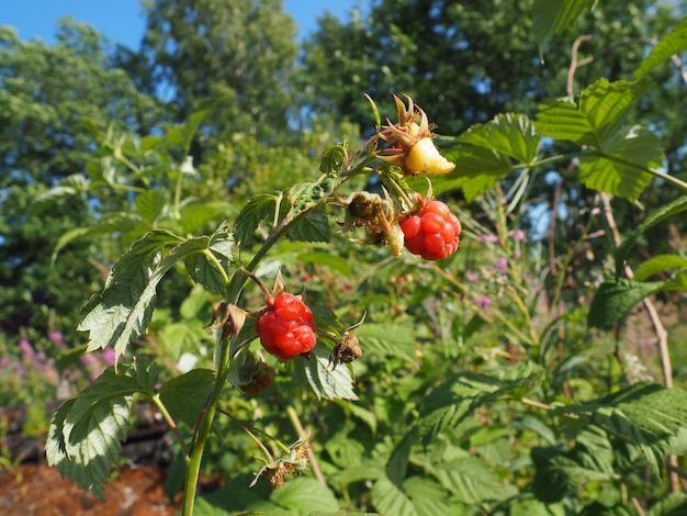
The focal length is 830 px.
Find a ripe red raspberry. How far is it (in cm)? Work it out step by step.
Position in the image: (286, 327)
Edges: (286, 294), (286, 359)
Span in pixels = 359 - 294 = 65 px
Actual span ≈ 1.5 cm
Depth = focal length * actual span / span in pixels = 830 * 1.5 / 65 = 19.2 cm
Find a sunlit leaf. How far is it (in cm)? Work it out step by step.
Position in the image: (96, 426)
Edges: (65, 475), (141, 363)
Span in pixels = sqrt((141 - 65)^2 + (475 - 363)^2) = 135 px
Actual span ≈ 3.5 cm
Depth = focal length * actual span / span in pixels = 830 * 3.5 / 135 = 21.5 cm
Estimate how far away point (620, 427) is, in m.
0.262
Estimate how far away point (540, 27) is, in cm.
26.8
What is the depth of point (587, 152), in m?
0.297
